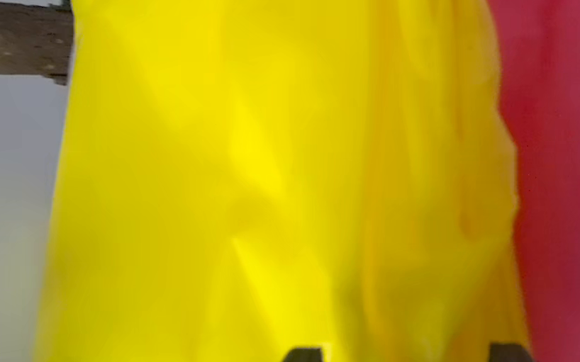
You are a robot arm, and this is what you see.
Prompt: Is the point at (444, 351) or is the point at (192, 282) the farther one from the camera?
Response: point at (192, 282)

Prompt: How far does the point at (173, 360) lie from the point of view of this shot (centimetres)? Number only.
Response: 13.2

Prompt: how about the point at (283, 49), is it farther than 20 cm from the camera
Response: no

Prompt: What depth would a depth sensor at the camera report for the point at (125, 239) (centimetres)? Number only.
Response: 15.6

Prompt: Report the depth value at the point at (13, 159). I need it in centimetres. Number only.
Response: 67.6

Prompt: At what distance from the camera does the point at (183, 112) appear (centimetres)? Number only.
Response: 15.0

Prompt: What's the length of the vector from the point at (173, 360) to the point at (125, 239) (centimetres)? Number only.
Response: 4.0

